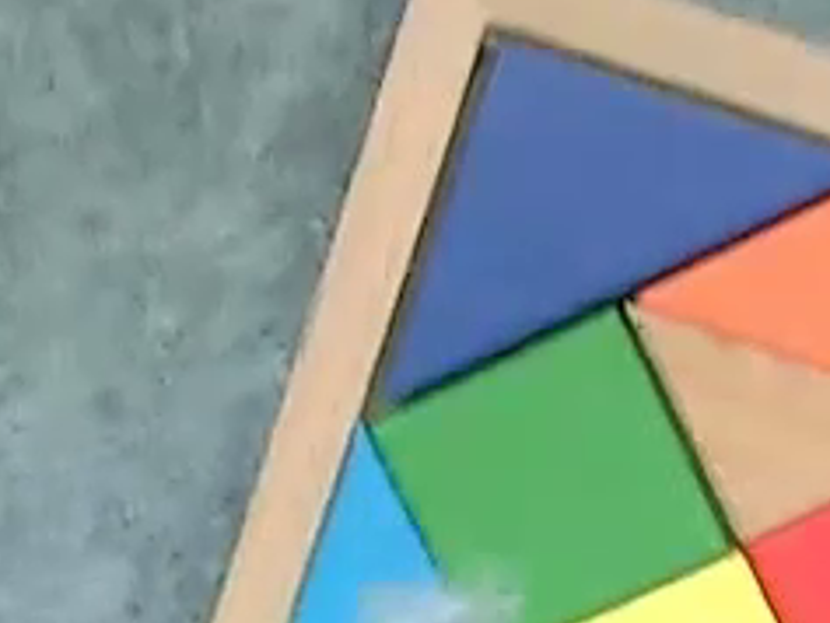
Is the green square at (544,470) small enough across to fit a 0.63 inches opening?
No.

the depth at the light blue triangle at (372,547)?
I'd say 20.7 centimetres.

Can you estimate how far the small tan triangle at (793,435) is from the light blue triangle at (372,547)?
Straight line: 5.6 centimetres.

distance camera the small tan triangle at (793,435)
20.0 centimetres from the camera.

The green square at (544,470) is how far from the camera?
20.3 centimetres, roughly.

